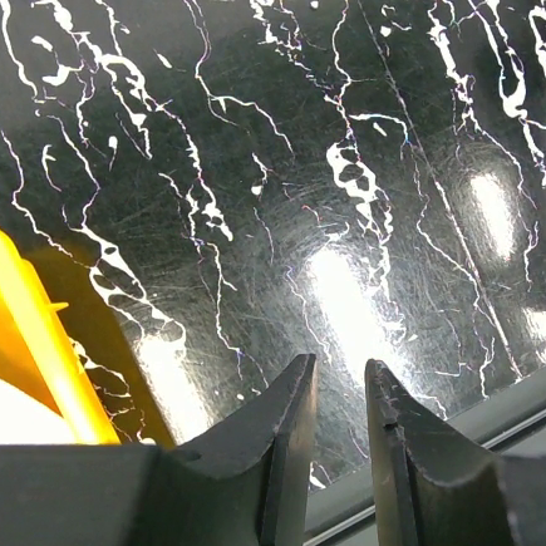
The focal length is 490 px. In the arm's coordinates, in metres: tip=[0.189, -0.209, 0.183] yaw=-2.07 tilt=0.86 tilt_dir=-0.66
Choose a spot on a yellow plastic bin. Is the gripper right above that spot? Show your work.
Yellow plastic bin: at (0, 326)
Where the gripper would land: (294, 330)
Gap right in the picture ≈ -0.174 m
Gap up in the picture ≈ 0.002 m
Picture right, in the arm's axes = (cos(yaw), sin(yaw)) = (cos(-2.07), sin(-2.07)) = (-0.479, -0.878)
Picture up, in the arm's axes = (-sin(yaw), cos(yaw)) = (0.878, -0.479)
Move = gap right * picture right + gap up * picture up = -0.174 * (-0.479, -0.878) + 0.002 * (0.878, -0.479) = (0.085, 0.152) m
Target = tip + move = (0.189, -0.209) + (0.085, 0.152) = (0.274, -0.057) m
Distance to move = sqrt(0.085^2 + 0.152^2) = 0.174 m
Lined up (within 0.02 m)? 0.174 >= 0.02, so no
